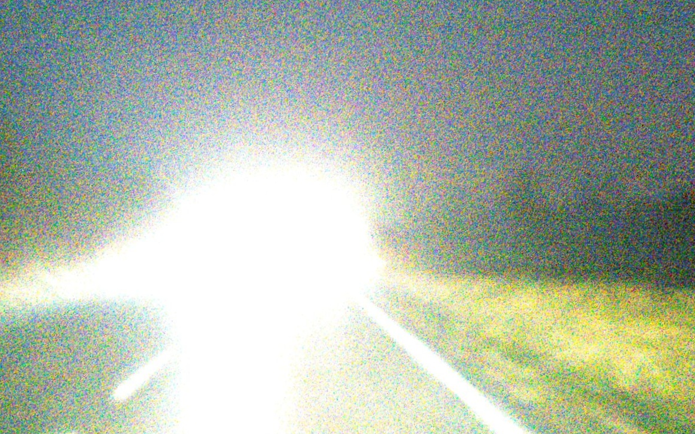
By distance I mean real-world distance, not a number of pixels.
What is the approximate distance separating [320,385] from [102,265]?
118 ft

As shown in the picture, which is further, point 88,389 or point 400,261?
point 400,261

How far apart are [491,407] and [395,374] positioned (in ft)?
7.51

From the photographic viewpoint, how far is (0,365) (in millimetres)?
11921

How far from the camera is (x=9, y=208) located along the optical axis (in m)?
33.1

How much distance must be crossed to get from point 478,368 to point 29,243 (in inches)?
975

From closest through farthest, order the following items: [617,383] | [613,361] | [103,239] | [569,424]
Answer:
1. [569,424]
2. [617,383]
3. [613,361]
4. [103,239]

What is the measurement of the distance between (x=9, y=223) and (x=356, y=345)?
22.0 metres

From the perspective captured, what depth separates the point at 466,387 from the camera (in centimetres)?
1057

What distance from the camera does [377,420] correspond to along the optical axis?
851 cm

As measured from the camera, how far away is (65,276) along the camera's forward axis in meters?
37.5

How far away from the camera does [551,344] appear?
16.8 metres

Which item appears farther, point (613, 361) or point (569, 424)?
point (613, 361)

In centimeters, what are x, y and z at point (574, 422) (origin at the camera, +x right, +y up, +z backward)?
(202, -175, -864)

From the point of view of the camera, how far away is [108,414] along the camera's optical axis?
8.54 metres

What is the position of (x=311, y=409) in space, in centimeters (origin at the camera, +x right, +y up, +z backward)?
(-34, -173, -908)

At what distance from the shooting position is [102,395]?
9.65m

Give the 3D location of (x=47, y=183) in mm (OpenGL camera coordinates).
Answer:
(-12033, 1293, -38749)

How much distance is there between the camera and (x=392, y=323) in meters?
18.9

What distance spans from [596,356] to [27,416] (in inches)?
366

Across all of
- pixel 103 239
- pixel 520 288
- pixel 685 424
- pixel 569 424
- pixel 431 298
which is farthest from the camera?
pixel 103 239

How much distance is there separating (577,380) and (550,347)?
4144mm

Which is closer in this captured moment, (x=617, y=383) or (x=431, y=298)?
(x=617, y=383)
